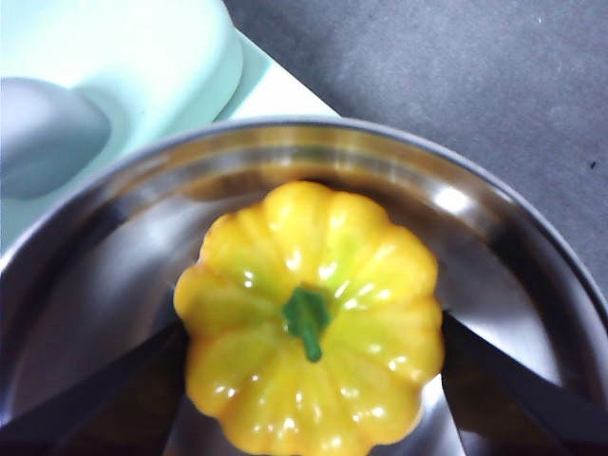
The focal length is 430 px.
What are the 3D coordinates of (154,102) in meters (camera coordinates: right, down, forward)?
(-0.054, -0.043, 0.147)

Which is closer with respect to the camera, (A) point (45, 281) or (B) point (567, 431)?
(B) point (567, 431)

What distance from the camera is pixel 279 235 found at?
0.364 ft

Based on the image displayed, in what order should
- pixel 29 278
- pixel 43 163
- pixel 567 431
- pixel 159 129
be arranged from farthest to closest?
pixel 159 129
pixel 43 163
pixel 29 278
pixel 567 431

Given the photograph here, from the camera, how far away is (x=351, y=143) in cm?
10.2

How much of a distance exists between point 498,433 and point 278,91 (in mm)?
145

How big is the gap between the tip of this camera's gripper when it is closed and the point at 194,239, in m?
0.045

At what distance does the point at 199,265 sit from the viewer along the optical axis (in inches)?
4.46

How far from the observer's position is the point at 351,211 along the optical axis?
0.366ft

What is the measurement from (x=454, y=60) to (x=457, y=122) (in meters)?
0.035

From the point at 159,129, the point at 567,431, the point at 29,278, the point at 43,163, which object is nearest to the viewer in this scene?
the point at 567,431

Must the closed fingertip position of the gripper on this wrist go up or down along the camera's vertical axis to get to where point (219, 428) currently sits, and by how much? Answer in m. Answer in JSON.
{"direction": "down", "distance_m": 0.044}

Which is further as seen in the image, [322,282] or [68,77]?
[68,77]

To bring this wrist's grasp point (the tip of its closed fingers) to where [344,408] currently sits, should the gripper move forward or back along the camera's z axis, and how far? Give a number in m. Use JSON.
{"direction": "back", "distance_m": 0.024}

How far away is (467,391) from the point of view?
98 mm

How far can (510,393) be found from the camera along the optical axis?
0.265ft

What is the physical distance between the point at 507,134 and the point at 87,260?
223mm

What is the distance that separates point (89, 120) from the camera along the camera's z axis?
5.37 inches

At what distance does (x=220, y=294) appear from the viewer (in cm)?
10.7

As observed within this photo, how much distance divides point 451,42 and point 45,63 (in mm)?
202

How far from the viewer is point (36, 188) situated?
0.134m

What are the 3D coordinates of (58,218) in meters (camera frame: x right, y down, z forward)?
(-0.053, -0.002, 0.090)

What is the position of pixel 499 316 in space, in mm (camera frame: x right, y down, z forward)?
(49, 23, 112)

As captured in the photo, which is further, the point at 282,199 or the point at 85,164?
the point at 85,164

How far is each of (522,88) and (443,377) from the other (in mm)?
197

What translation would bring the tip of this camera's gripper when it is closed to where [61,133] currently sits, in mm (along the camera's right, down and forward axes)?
(-73, -56, 1)

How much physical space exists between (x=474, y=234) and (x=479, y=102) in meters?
0.162
